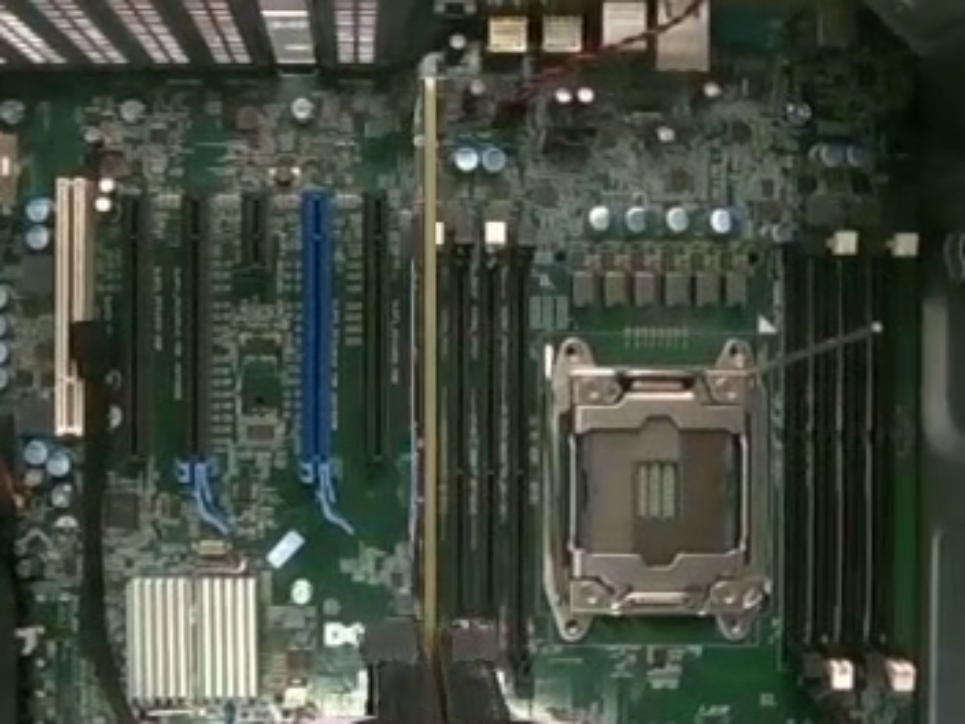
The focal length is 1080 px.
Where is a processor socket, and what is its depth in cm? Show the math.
Position in the image: (653, 530)
Edges: (657, 371), (657, 615)
Size in pixels = 615 - 371 = 244 px
Actual size ≈ 8.3 cm
Depth = focal length · actual size / size in pixels = 1080 · 8.3 / 244 = 36.7 cm
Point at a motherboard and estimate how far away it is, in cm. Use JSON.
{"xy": [629, 451], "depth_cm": 36.7}
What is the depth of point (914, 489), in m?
0.369
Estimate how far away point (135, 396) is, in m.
0.365
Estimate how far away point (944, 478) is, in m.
0.359
